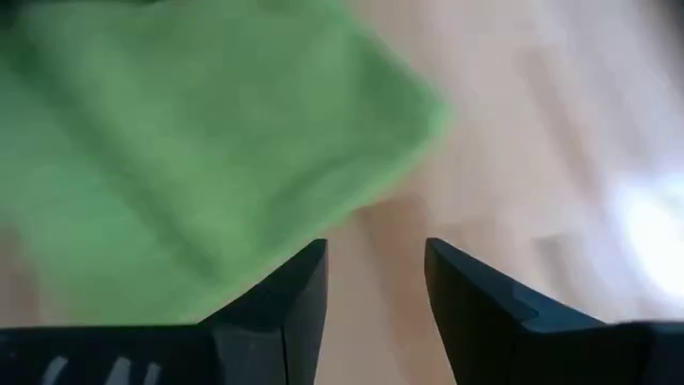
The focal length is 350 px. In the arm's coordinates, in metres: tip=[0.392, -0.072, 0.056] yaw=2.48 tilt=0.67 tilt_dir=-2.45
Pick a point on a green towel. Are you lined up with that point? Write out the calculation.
Green towel: pixel (215, 119)
Spot straight below the gripper: (343, 268)
Error right in the picture ≈ -0.067 m
Error up in the picture ≈ 0.073 m
Picture right, in the arm's axes = (cos(yaw), sin(yaw)) = (cos(2.48), sin(2.48)) = (-0.789, 0.614)
Picture up, in the arm's axes = (-sin(yaw), cos(yaw)) = (-0.614, -0.789)
Move = error right × picture right + error up × picture up = -0.067 × (-0.789, 0.614) + 0.073 × (-0.614, -0.789) = (0.008, -0.099) m
New position = tip + move = (0.392, -0.072) + (0.008, -0.099) = (0.400, -0.171) m
Distance to move = √(0.008² + (-0.099)²) = 0.099 m
Lined up (within 0.02 m)? 0.099 ≥ 0.02, so no
